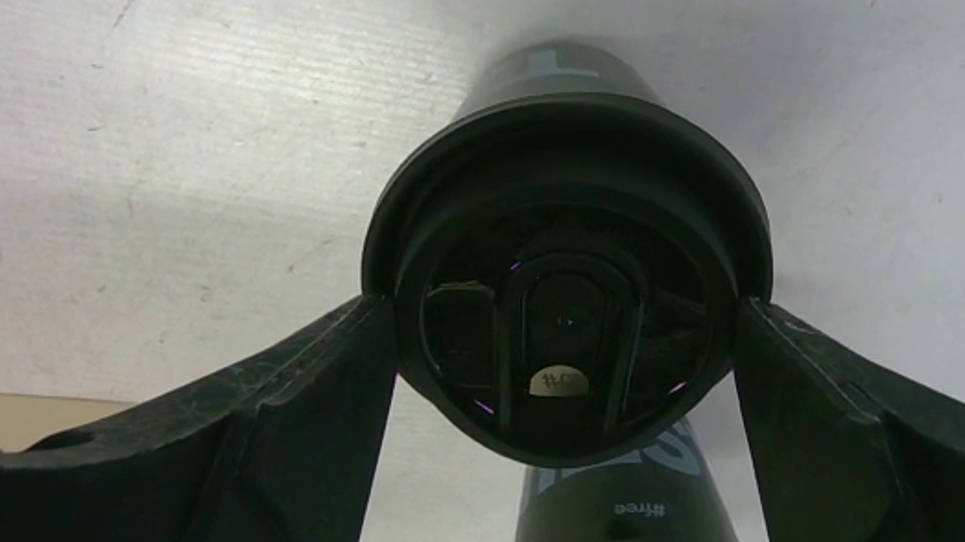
Horizontal alignment with the dark coffee cup at column 617, row 537 requires moving which way, left or right?
=> right
Please find the distance between the black lid at column 567, row 277 and the gripper's fingertips. Answer in inches. Just the number.
=> 0.5
